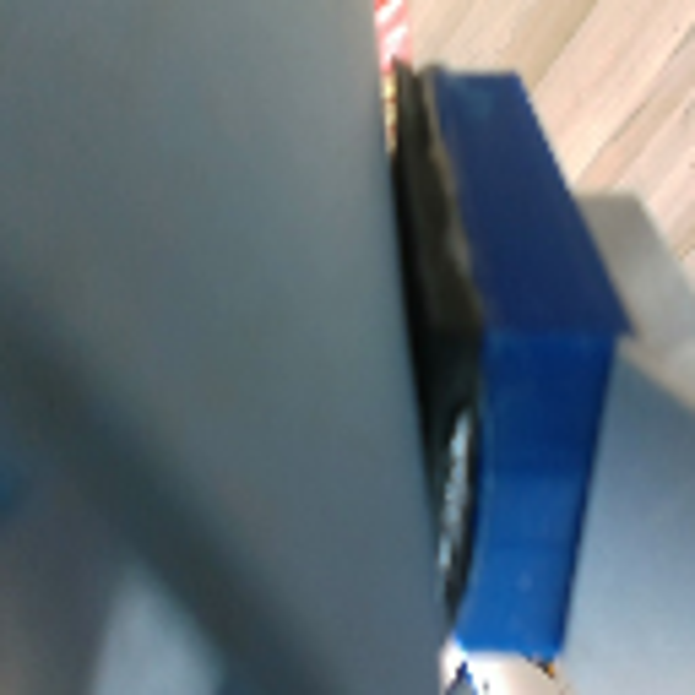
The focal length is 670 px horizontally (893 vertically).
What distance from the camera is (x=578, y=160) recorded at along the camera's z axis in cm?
48.8

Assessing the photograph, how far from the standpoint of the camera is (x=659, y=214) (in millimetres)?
535

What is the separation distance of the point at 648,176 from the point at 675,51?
71 millimetres

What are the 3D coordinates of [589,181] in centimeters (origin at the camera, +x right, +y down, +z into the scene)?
(17.8, -9.1, 49.9)

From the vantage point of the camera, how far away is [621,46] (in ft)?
1.500

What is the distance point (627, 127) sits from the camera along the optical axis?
1.601 feet

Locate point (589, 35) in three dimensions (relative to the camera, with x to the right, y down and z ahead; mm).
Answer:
(158, -153, 446)

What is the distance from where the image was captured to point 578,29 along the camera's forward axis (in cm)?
44.2

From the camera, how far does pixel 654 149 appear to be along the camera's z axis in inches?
19.83

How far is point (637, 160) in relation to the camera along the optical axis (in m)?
0.504

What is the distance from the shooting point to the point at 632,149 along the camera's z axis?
498 mm

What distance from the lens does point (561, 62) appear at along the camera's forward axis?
0.449 m

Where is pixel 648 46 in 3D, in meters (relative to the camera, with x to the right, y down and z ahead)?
(0.206, -0.154, 0.464)
